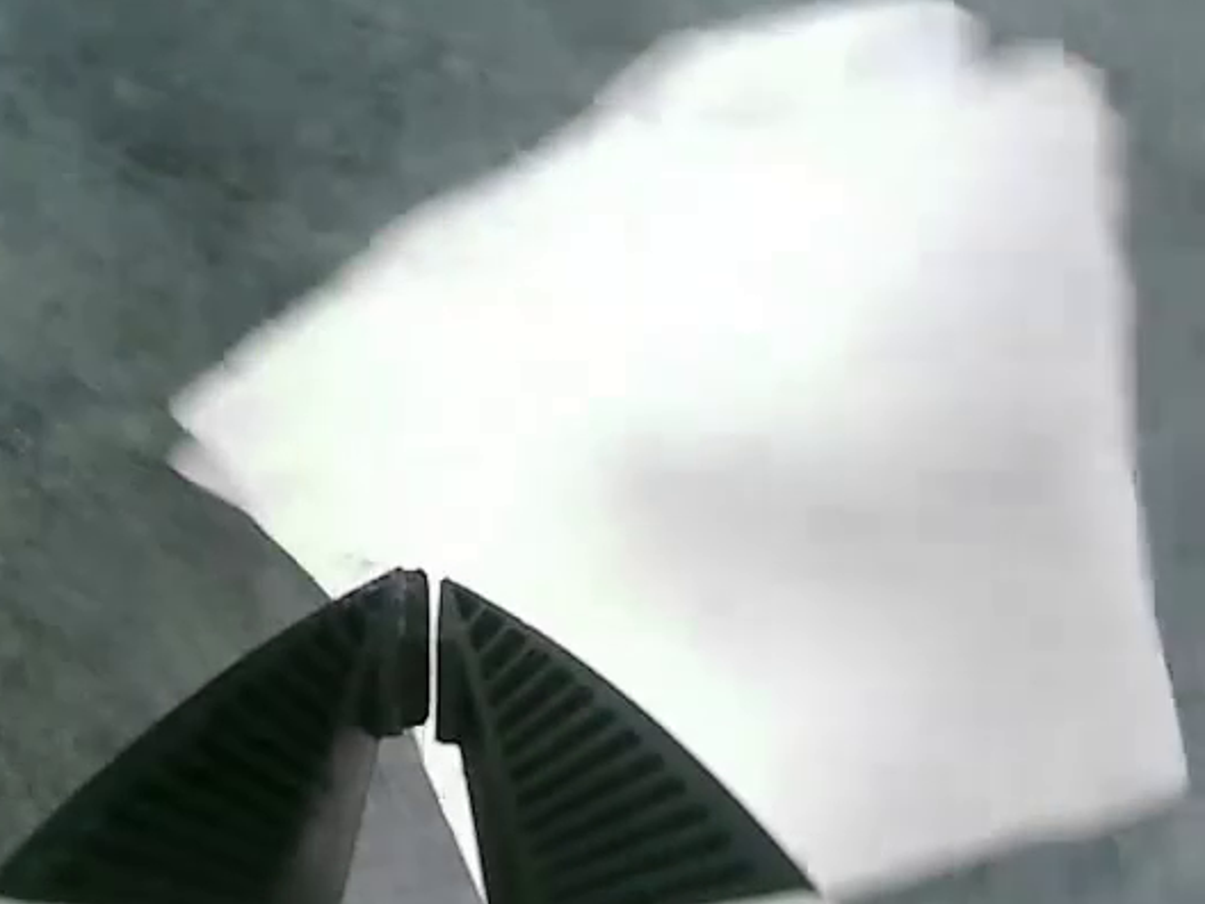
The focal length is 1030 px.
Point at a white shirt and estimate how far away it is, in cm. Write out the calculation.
Pixel: (777, 478)
Opposite edges: (310, 572), (1132, 379)
Span in pixels = sqrt((1132 - 310)**2 + (572 - 379)**2) = 844 px
Actual span ~ 16.5 cm
Distance from the camera = focal length * actual span / span in pixels = 1030 * 16.5 / 844 = 20.1 cm
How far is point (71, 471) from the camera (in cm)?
20.1
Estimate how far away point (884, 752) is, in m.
0.229
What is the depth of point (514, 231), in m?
0.184
